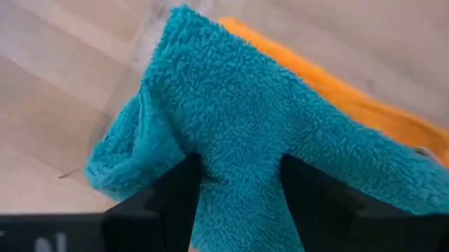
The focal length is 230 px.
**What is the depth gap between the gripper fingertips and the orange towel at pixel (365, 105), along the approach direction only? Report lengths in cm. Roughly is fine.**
Roughly 3 centimetres ahead of the tips.

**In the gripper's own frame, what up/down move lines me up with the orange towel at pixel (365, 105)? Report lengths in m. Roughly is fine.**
Move the gripper 0.02 metres up.

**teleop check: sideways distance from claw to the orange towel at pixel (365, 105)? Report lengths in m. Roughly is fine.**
About 0.07 metres to the right, I think.

